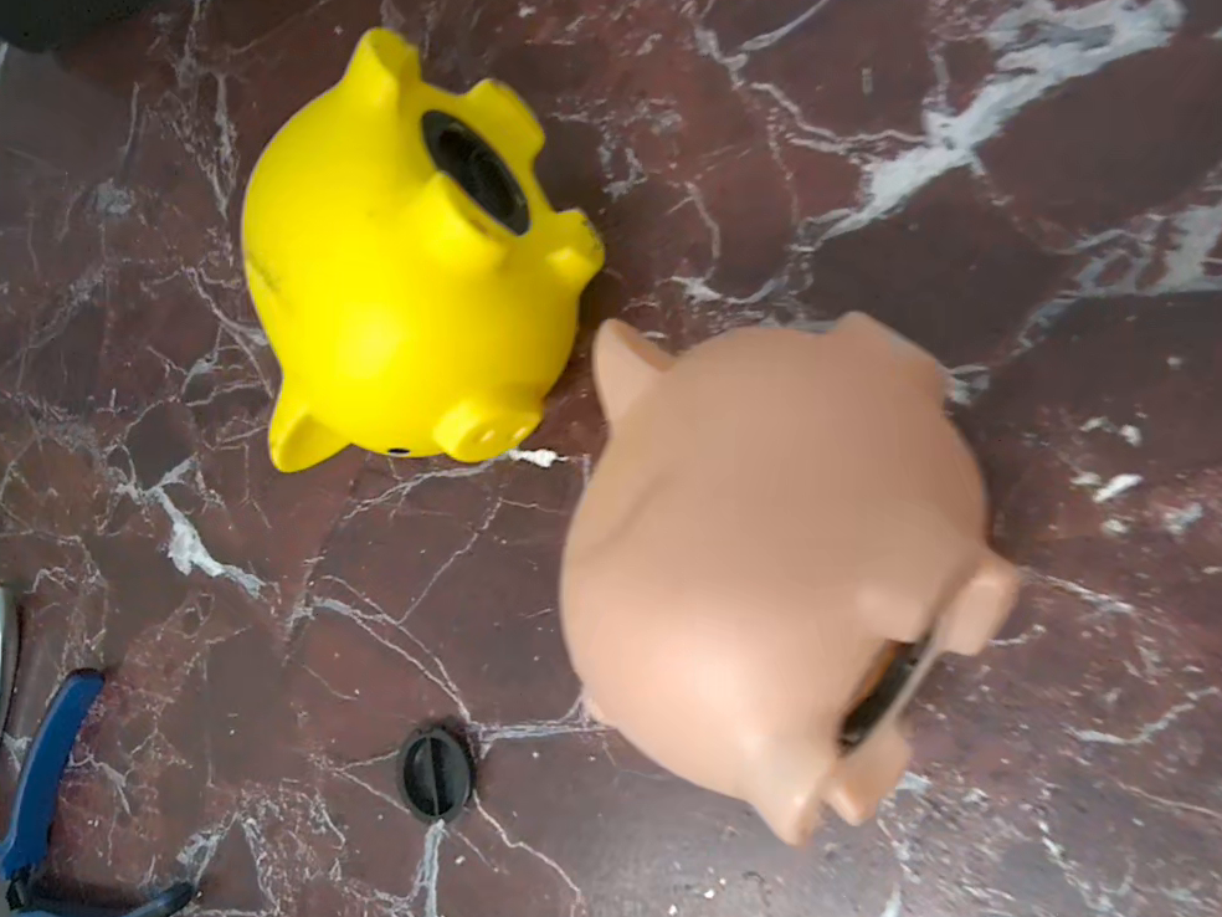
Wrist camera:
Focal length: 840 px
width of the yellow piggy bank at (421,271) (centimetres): 11
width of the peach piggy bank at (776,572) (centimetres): 11
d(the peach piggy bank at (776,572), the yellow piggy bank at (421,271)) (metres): 0.13
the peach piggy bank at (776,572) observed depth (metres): 0.18
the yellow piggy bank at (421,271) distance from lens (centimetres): 24
